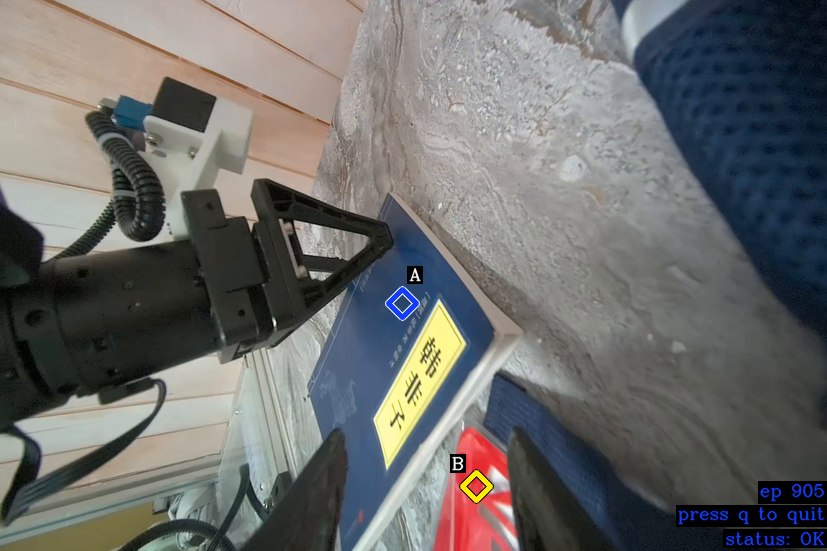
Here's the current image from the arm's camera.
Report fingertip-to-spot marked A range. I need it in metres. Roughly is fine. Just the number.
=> 0.10
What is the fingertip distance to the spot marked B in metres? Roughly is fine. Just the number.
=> 0.07
